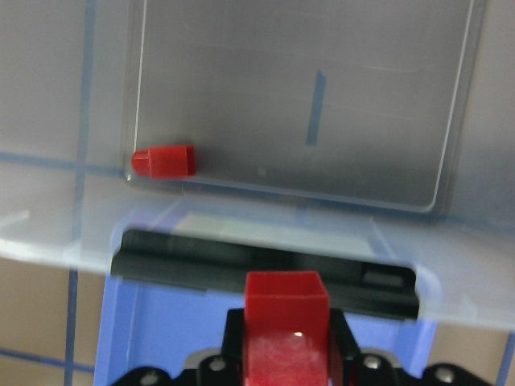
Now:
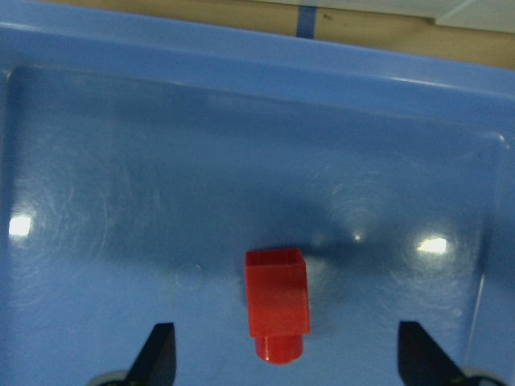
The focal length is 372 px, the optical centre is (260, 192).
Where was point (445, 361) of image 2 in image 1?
on the gripper
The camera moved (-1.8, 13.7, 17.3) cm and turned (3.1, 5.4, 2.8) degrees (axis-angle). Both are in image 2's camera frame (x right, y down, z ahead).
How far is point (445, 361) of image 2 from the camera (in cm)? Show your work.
In image 1: it moves with the camera, so can't triangulate
Depth by eye ~ 11.5 cm
